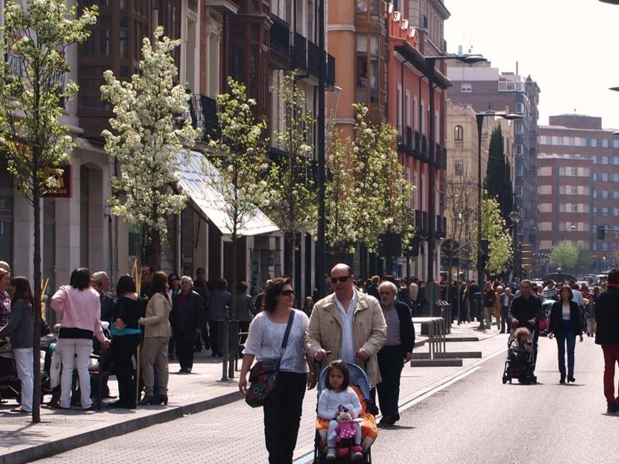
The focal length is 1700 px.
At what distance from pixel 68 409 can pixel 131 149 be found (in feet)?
33.2

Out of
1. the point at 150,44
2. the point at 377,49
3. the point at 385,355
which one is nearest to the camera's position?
the point at 385,355

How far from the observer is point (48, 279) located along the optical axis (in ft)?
99.2

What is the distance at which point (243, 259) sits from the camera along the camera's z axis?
166 ft

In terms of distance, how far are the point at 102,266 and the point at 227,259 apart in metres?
13.1

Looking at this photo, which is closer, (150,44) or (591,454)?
(591,454)

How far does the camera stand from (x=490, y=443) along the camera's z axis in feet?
61.1

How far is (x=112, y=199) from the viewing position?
33028 millimetres

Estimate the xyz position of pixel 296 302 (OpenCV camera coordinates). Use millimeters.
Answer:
(-418, 2362, 56503)

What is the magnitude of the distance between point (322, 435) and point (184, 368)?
675 inches

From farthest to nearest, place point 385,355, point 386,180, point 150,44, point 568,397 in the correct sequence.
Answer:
point 386,180 → point 150,44 → point 568,397 → point 385,355

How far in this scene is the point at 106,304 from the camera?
87.1 ft

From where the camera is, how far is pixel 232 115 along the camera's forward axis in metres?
38.1

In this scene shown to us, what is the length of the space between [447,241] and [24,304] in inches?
1773

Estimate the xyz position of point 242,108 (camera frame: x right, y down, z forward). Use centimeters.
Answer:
(-147, -271, 3725)

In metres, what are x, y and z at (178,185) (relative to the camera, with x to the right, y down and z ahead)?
(-2.61, -0.94, 34.00)

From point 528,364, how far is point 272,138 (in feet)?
81.2

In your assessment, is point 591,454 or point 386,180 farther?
point 386,180

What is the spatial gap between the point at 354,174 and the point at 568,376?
2978cm

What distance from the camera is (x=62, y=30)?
2029 centimetres

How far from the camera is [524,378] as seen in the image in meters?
30.6

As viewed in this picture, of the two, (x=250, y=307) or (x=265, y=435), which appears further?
(x=250, y=307)

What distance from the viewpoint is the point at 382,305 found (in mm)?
22019
